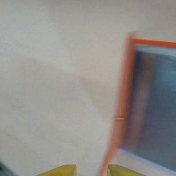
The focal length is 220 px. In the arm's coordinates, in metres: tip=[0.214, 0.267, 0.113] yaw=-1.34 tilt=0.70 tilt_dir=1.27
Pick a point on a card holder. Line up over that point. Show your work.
Card holder: at (171, 109)
Spot straight below the gripper: (165, 125)
Offset right in the image ~ 0.004 m
Offset up in the image ~ 0.014 m
Image right, in the arm's axes = (cos(yaw), sin(yaw)) = (cos(-1.34), sin(-1.34)) = (0.229, -0.973)
Image up, in the arm's axes = (-sin(yaw), cos(yaw)) = (0.973, 0.229)
Move = offset right * image right + offset up * image up = 0.004 * (0.229, -0.973) + 0.014 * (0.973, 0.229) = (0.015, -0.001) m
New position = tip + move = (0.214, 0.267) + (0.015, -0.001) = (0.229, 0.266) m
Length of the move = sqrt(0.015**2 + (-0.001)**2) = 0.015 m
Lined up before moving (within 0.02 m)? 0.015 < 0.02, so yes
